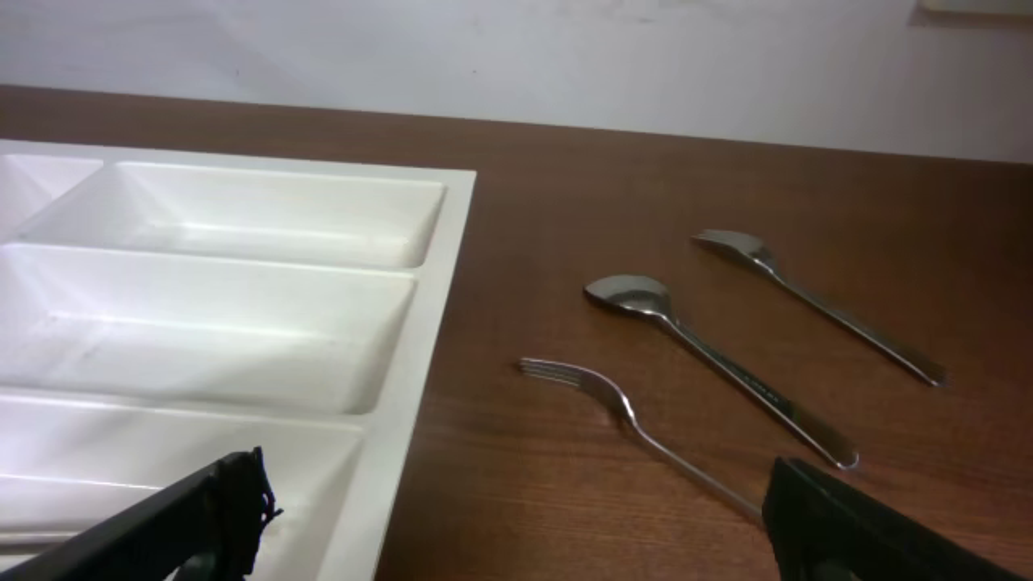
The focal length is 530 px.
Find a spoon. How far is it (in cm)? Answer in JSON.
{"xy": [630, 292], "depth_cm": 35.8}
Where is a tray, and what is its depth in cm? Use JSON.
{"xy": [223, 281], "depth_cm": 30.8}
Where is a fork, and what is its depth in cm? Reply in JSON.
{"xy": [744, 247], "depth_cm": 39.9}
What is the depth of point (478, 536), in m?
0.236
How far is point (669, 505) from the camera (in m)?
0.250
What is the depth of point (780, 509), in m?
0.089
